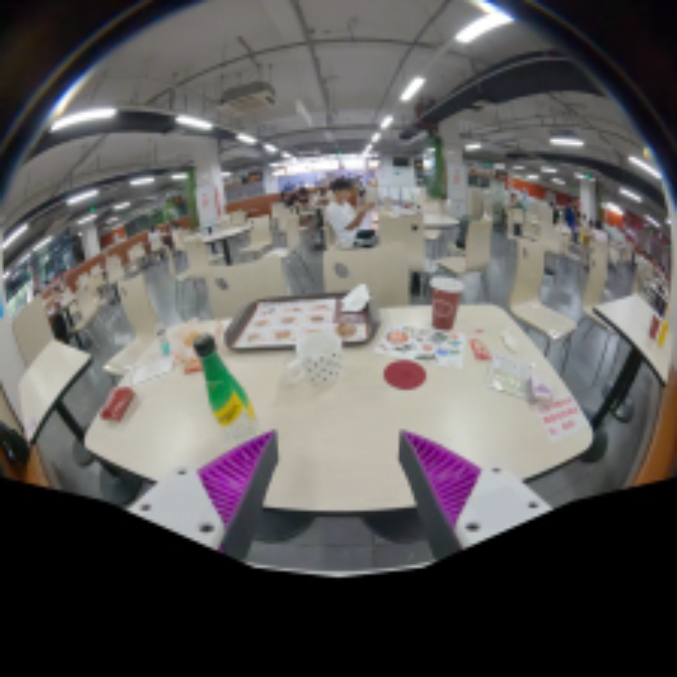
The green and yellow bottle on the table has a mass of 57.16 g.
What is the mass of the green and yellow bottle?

57.16 g

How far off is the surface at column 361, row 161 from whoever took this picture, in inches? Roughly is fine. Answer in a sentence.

The camera is 251 inches from the surface at column 361, row 161.

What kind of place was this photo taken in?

A large cafeteria or food court

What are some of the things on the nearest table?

A bottle, a tray, a mug, a paper cup, a round disc and some papers

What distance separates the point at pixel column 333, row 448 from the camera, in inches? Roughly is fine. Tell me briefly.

Depth: 16 inches.

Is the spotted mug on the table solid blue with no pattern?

No, the mug is white with dark spots.

